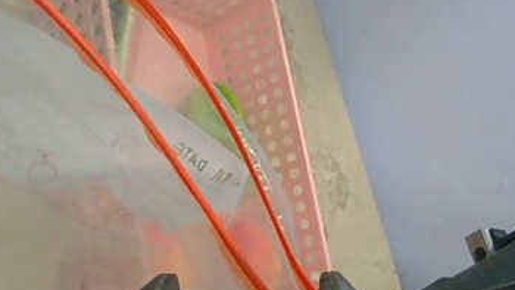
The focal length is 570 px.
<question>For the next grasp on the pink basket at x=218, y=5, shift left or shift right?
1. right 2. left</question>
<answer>2</answer>
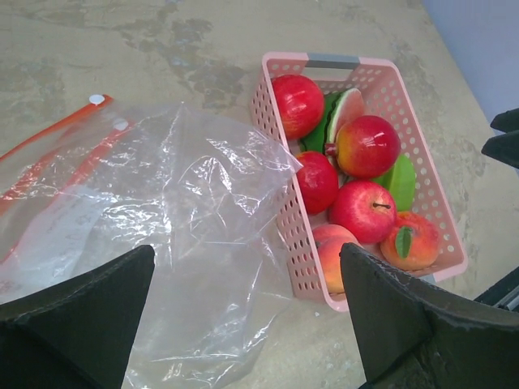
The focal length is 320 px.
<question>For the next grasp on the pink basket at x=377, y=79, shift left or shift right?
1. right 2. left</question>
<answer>1</answer>
